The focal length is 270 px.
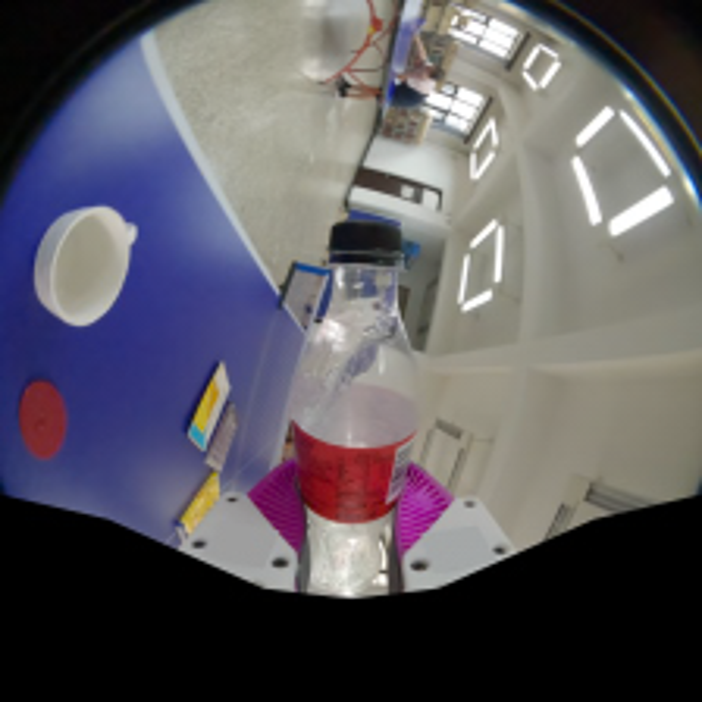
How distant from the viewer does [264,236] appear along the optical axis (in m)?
2.50

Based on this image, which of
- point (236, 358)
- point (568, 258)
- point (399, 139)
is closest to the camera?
point (236, 358)

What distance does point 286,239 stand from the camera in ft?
10.58

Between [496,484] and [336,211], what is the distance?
6.34 metres

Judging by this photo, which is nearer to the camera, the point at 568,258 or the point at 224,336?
the point at 224,336

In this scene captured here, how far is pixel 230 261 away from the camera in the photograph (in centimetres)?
53.6

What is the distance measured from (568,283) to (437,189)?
585.4 centimetres

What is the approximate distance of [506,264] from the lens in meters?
4.36

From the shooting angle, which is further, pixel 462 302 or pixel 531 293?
pixel 462 302

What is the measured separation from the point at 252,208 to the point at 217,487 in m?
2.10

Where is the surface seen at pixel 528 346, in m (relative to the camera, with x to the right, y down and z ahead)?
(1.998, -0.044, 2.639)

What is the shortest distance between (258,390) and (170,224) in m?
0.85

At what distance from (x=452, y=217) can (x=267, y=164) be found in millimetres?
6360

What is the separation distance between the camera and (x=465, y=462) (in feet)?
12.84

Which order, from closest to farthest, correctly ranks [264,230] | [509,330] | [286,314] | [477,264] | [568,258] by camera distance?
[286,314]
[264,230]
[568,258]
[509,330]
[477,264]

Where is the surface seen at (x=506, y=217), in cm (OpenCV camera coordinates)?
(328.2, -280.9, 462.9)

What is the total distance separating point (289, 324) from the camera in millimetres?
1354

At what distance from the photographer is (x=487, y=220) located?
557.9 centimetres

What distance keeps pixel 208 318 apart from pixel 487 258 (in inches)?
259.02

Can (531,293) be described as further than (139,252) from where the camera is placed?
Yes

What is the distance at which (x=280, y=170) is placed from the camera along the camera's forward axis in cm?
218.3

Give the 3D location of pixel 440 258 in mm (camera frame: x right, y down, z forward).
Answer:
(2918, -3010, 8345)

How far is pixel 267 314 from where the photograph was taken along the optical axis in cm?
93.5
